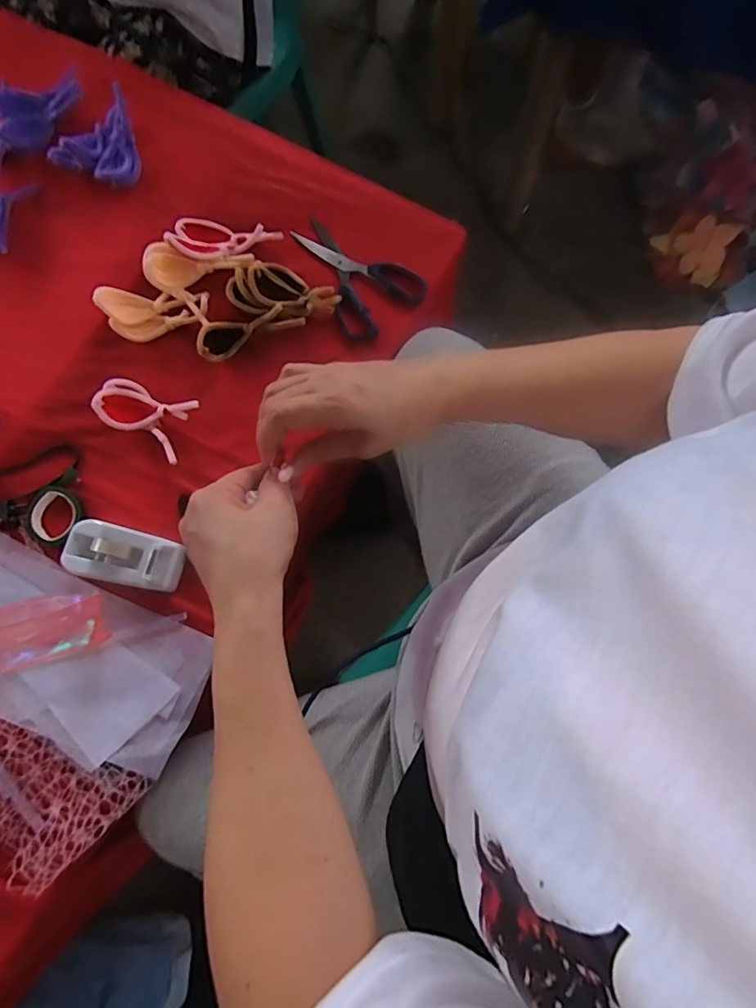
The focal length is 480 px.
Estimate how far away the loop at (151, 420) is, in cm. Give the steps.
Edges: (101, 386), (187, 420)
Physical size across the view: about 9.9 cm
Size in the image = sqrt((187 - 101)^2 + (420 - 386)^2) = 92 px
Depth = focal length * physical size / size in the image = 480 * 9.9 / 92 = 51.7 cm
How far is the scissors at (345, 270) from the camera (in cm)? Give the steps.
Edges: (293, 231), (373, 340)
Physical size across the view: about 15.5 cm
Size in the image = sqrt((373 - 293)^2 + (340 - 231)^2) = 135 px
Depth = focal length * physical size / size in the image = 480 * 15.5 / 135 = 55.1 cm
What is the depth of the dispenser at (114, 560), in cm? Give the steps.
Edges: (65, 542), (181, 574)
Physical size across the view: about 11.8 cm
Size in the image = sqrt((181 - 65)^2 + (574 - 542)^2) = 120 px
Depth = focal length * physical size / size in the image = 480 * 11.8 / 120 = 47.2 cm
